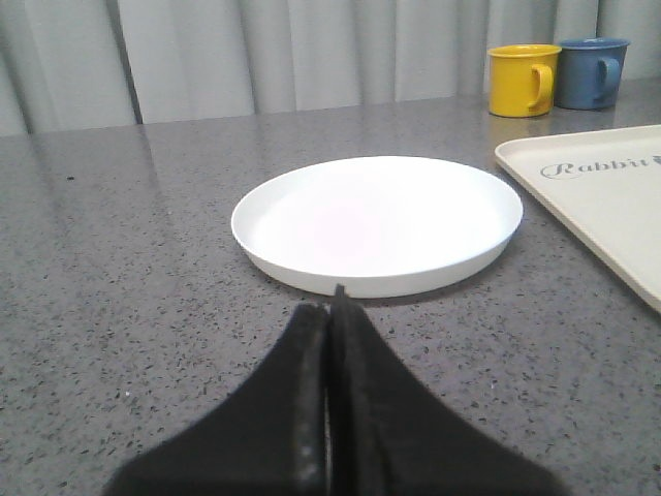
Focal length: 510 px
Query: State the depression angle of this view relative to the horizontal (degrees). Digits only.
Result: 28
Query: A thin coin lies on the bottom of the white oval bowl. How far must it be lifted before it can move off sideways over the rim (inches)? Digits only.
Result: 0.7
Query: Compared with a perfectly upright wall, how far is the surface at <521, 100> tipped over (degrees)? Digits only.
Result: 4
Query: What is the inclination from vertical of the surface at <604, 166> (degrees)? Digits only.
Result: 88
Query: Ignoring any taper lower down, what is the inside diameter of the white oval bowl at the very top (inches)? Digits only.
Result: 7.4
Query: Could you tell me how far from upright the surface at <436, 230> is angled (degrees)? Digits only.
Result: 89
